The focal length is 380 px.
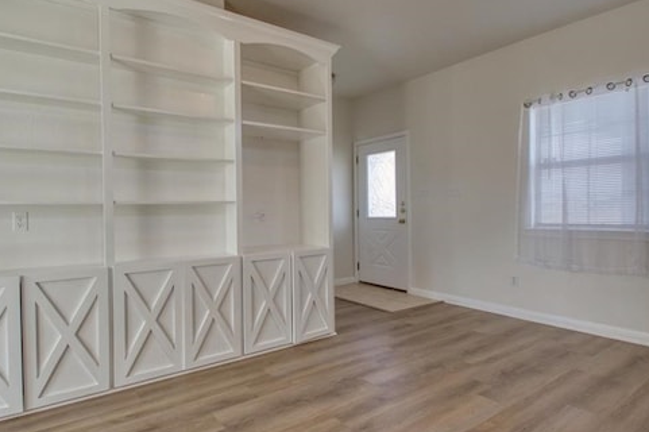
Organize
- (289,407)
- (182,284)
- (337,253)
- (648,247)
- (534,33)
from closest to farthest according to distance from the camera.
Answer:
(289,407)
(182,284)
(648,247)
(534,33)
(337,253)

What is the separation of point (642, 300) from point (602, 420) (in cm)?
173

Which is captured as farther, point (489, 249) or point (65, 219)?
point (489, 249)

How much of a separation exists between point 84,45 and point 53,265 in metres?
1.55

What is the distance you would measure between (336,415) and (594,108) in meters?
3.44

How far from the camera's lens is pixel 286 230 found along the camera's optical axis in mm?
3889

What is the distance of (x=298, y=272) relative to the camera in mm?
3362

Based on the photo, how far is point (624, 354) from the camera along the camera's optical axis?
315 cm

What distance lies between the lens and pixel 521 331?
3713mm

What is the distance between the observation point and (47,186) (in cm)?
250

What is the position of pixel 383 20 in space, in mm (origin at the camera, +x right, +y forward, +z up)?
(544, 3549, 1811)

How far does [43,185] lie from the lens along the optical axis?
2.50 metres

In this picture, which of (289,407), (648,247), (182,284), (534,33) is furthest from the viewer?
(534,33)

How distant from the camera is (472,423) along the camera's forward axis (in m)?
2.15

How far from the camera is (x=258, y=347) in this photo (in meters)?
3.12

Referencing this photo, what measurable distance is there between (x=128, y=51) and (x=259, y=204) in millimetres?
1675

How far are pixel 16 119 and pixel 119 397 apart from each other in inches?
75.9

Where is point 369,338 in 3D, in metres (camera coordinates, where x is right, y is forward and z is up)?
(0.39, 3.51, -1.10)

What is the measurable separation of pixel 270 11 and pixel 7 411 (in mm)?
3437

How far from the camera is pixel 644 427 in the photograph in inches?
84.2

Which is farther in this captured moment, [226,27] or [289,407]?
[226,27]

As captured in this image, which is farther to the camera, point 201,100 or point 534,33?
point 534,33

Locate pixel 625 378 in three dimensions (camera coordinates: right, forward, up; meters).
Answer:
(2.03, 2.71, -1.10)
